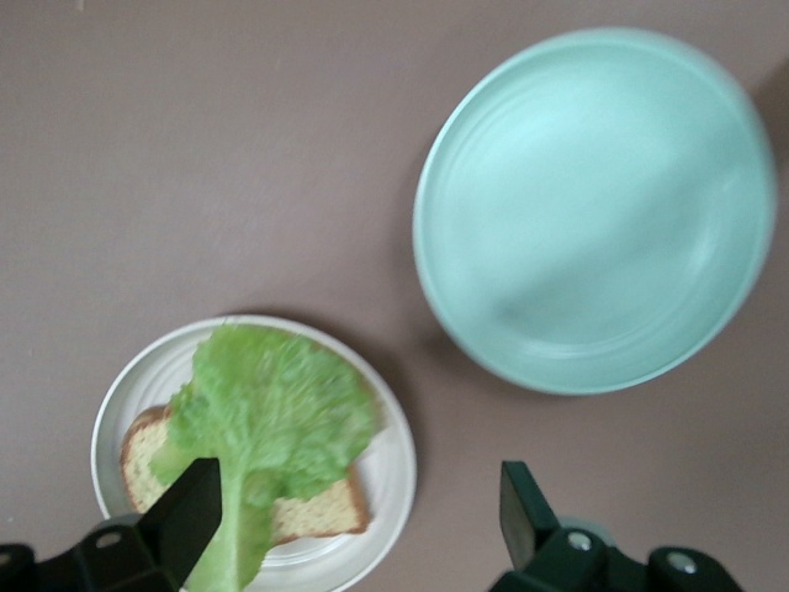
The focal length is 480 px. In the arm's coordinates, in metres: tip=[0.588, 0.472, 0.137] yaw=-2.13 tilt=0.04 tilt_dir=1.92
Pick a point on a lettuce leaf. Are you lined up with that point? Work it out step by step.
Lettuce leaf: at (273, 403)
Going straight down, the gripper lands at: (384, 357)
Gap right in the image ≈ -0.063 m
Gap up in the image ≈ -0.017 m
Image right, in the arm's axes = (cos(yaw), sin(yaw)) = (cos(-2.13), sin(-2.13)) = (-0.531, -0.848)
Image up, in the arm's axes = (-sin(yaw), cos(yaw)) = (0.848, -0.531)
Move = gap right * image right + gap up * image up = -0.063 * (-0.531, -0.848) + (-0.017) * (0.848, -0.531) = (0.019, 0.062) m
Goal = tip + move = (0.588, 0.472) + (0.019, 0.062) = (0.607, 0.534) m
Length of the move = sqrt(0.019^2 + 0.062^2) = 0.065 m
Lined up (within 0.02 m)? 0.065 >= 0.02, so no
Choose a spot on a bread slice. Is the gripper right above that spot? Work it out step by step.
Bread slice: at (335, 512)
Going straight down, the gripper lands at: (384, 357)
Gap right in the image ≈ -0.031 m
Gap up in the image ≈ -0.095 m
Image right, in the arm's axes = (cos(yaw), sin(yaw)) = (cos(-2.13), sin(-2.13)) = (-0.531, -0.848)
Image up, in the arm's axes = (-sin(yaw), cos(yaw)) = (0.848, -0.531)
Move = gap right * image right + gap up * image up = -0.031 * (-0.531, -0.848) + (-0.095) * (0.848, -0.531) = (-0.064, 0.077) m
Goal = tip + move = (0.588, 0.472) + (-0.064, 0.077) = (0.524, 0.549) m
Length of the move = sqrt((-0.064)^2 + 0.077^2) = 0.100 m
Lined up (within 0.02 m)? 0.100 >= 0.02, so no
